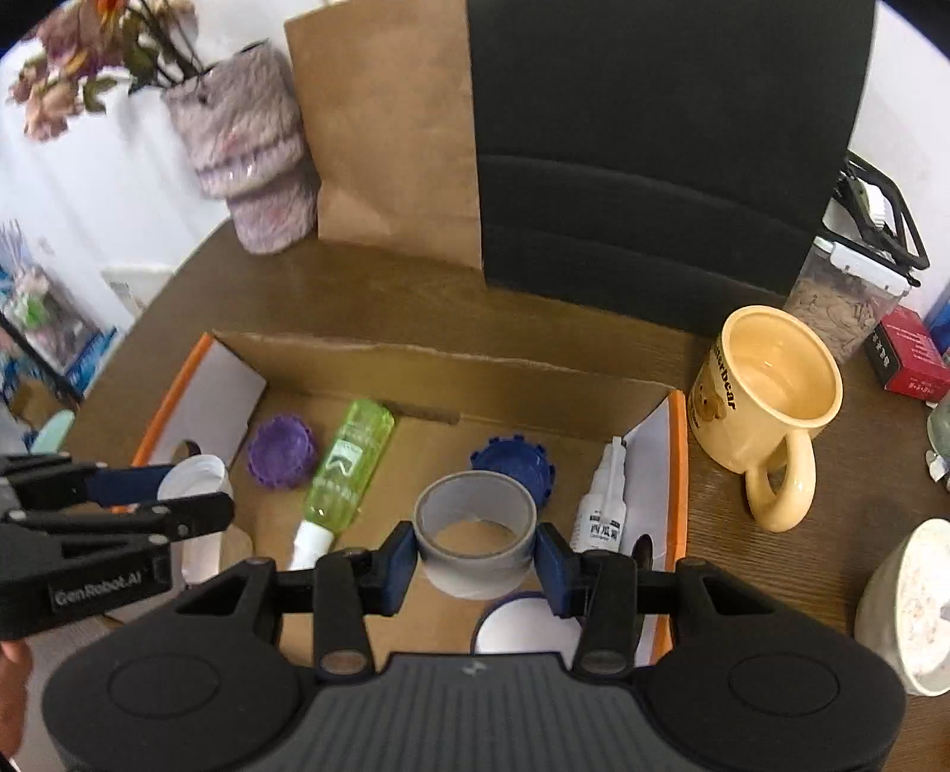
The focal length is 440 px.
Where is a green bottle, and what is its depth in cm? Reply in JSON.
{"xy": [344, 472], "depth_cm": 26.7}
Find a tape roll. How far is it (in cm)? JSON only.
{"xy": [466, 497], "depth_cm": 15.7}
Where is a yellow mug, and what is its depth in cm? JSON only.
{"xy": [743, 416], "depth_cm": 23.0}
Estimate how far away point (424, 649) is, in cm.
23.5
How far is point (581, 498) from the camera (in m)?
0.258
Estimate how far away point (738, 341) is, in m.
0.260
